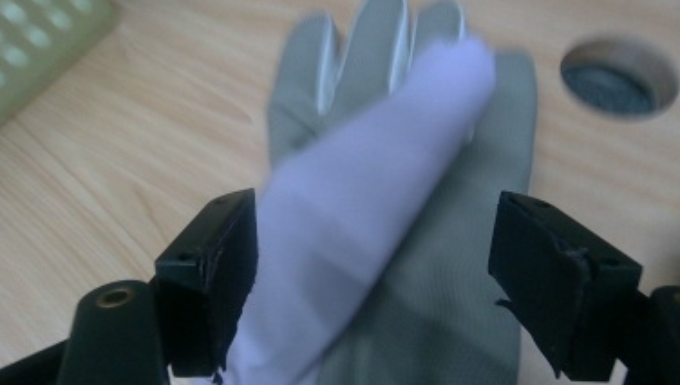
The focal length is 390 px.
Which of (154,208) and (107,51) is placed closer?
(154,208)

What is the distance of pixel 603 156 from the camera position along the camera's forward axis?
0.550 feet

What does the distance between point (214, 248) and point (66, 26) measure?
0.698 feet

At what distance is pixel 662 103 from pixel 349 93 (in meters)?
0.139

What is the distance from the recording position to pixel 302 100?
7.08 inches

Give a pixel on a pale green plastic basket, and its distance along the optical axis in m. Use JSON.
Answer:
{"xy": [6, 46], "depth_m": 0.192}

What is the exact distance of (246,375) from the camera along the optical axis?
13.2 centimetres

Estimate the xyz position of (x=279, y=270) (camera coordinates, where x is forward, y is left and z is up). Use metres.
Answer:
(0.137, 0.021, -0.027)

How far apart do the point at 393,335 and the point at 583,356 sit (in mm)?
69

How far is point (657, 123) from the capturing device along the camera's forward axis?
17.2 cm

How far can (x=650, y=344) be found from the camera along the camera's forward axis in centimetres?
6.1

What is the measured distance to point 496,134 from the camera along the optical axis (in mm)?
167

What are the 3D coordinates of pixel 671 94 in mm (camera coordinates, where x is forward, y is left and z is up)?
(178, -148, 44)

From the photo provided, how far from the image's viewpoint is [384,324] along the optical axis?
0.439 feet

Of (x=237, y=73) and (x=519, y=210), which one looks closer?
(x=519, y=210)

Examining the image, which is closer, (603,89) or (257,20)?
(603,89)

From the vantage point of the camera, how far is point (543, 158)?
17.0 centimetres

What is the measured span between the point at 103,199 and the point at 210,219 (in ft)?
0.423
